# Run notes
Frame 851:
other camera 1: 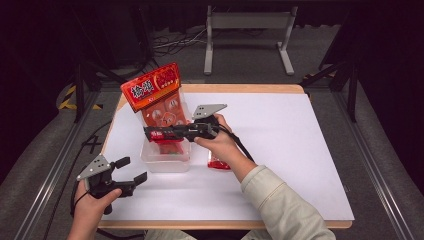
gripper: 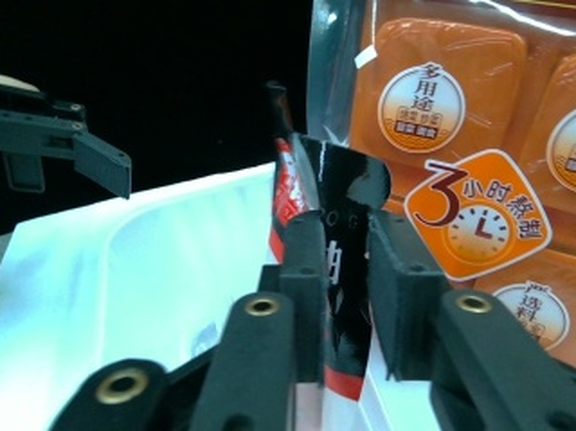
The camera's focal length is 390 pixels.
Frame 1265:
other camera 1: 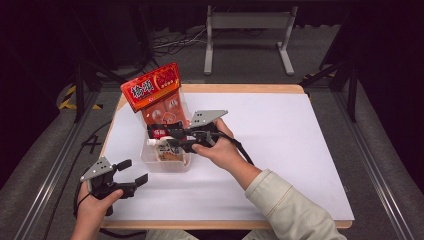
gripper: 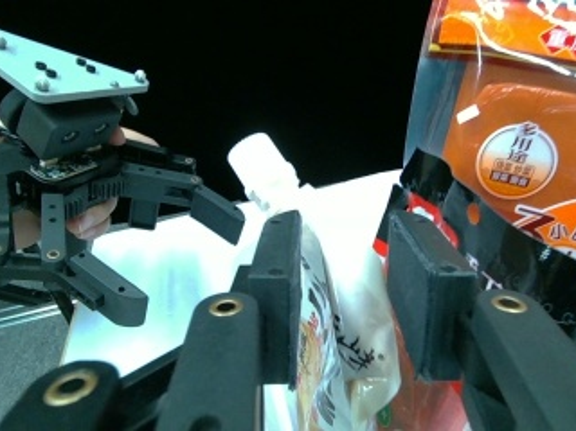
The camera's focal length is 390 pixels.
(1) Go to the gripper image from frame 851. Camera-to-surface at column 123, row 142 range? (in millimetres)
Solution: About 1060 millimeters
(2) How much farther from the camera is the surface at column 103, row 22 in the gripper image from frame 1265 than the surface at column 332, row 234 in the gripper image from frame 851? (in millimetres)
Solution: 698 millimeters
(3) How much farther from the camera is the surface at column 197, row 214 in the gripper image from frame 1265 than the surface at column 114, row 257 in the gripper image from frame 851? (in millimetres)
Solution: 87 millimeters
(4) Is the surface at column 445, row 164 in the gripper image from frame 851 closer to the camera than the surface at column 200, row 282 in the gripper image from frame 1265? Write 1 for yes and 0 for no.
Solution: 1
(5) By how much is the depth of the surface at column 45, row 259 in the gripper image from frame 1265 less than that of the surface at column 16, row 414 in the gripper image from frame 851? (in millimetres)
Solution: 34 millimeters
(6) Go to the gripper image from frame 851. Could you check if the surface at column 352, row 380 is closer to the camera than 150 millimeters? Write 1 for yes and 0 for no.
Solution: 1
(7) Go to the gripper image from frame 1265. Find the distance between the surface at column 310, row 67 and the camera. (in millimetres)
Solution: About 983 millimeters
